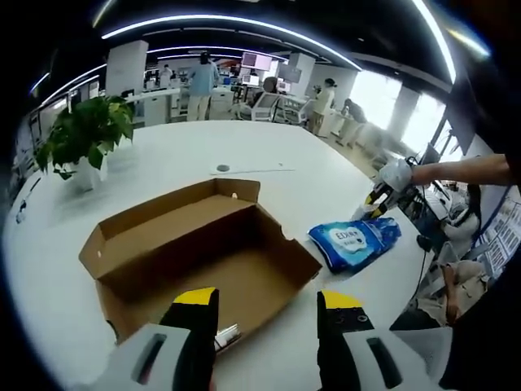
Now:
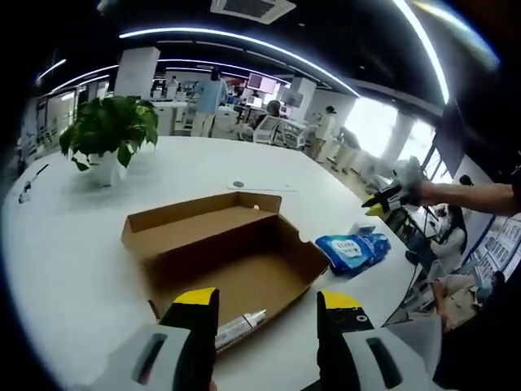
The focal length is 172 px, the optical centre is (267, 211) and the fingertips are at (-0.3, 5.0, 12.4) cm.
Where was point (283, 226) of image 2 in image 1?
[264, 219]
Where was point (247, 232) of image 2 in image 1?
[225, 226]
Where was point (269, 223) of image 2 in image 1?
[248, 215]
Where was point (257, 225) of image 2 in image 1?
[235, 217]
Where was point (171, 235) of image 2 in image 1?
[145, 236]
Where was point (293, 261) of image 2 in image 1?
[279, 261]
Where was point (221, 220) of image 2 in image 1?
[197, 213]
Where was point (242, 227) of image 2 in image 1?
[219, 221]
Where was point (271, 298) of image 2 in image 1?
[258, 305]
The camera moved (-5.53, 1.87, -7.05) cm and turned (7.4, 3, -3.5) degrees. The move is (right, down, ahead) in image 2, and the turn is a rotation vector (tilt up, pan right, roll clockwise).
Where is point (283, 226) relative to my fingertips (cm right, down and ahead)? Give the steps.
Match in image 1: (264, 219)
Lens distortion: small
With the camera's turn undone = (264, 219) rotated by (-7.4, -3, 3.5) degrees = (254, 241)
Disparity in x = 254 - 283 = -29 px
Pixels from centre = 254 - 267 = -13 px
Depth = (focal length * move right - pixels from centre * move ahead) / disparity = (172 * (-5.53) - (-13) * (-7.05)) / (-29) = (-951.16 - 91.65) / (-29) = -1042.81 / (-29) = 36.0 cm
Right of the camera = (x - centre x) * depth / focal length = (283 - 267) * 36.0 / 172 = 3.3 cm
Down from the camera = (y - centre y) * depth / focal length = (226 - 211) * 36.0 / 172 = 3.1 cm
Offset = (right, down, depth) - fingertips = (3.3, 3.1, 36.0) - (-0.3, 5.0, 12.4) = (3.6, -1.9, 23.6) cm
Is that point where the fingertips would close? no
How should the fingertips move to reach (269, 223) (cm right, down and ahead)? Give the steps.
Match in image 1: (248, 215)
Lens distortion: small
With the camera's turn undone = (248, 215) rotated by (-7.4, -3, 3.5) degrees = (238, 236)
Disparity in x = 238 - 269 = -31 px
Pixels from centre = 238 - 267 = -29 px
Depth = (focal length * move right - pixels from centre * move ahead) / disparity = (172 * (-5.53) - (-29) * (-7.05)) / (-31) = (-951.16 - 204.45) / (-31) = -1155.61 / (-31) = 37.3 cm
Right of the camera = (x - centre x) * depth / focal length = (269 - 267) * 37.3 / 172 = 0.4 cm
Down from the camera = (y - centre y) * depth / focal length = (223 - 211) * 37.3 / 172 = 2.6 cm
Offset = (right, down, depth) - fingertips = (0.4, 2.6, 37.3) - (-0.3, 5.0, 12.4) = (0.7, -2.4, 24.9) cm
Is that point where the fingertips would close? no
